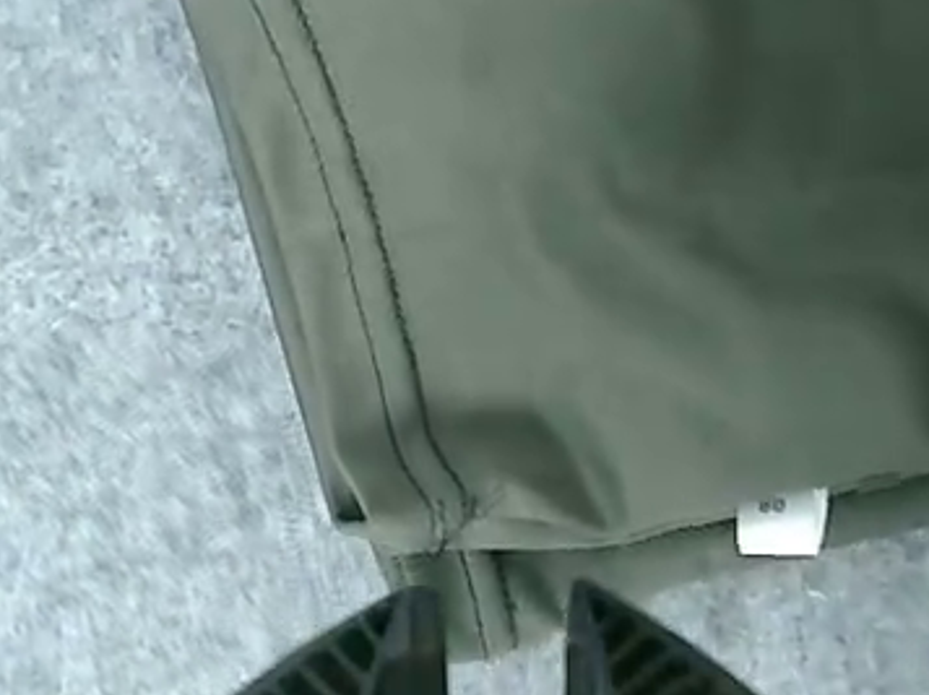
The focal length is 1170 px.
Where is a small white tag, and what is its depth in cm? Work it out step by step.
Position in the image: (784, 527)
Opposite edges: (735, 524), (826, 524)
Span in the image = 826 - 735 = 91 px
True span ≈ 1.7 cm
Distance from the camera = focal length · true span / span in the image = 1170 · 1.7 / 91 = 21.9 cm
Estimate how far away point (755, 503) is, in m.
0.227
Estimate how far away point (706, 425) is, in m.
0.226
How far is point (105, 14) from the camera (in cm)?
23.2
